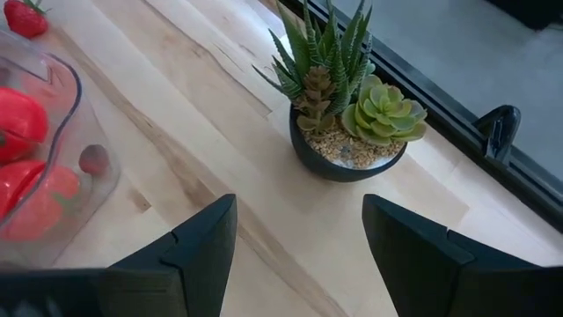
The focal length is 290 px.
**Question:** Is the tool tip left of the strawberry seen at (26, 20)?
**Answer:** No

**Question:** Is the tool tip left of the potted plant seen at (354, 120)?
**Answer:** Yes

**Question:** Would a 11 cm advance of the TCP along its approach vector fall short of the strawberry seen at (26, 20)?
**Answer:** Yes

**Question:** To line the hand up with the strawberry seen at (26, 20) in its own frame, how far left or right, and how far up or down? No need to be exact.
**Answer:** 10 in left; 3 in up.

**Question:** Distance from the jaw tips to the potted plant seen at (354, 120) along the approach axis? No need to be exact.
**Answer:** About 5 in.

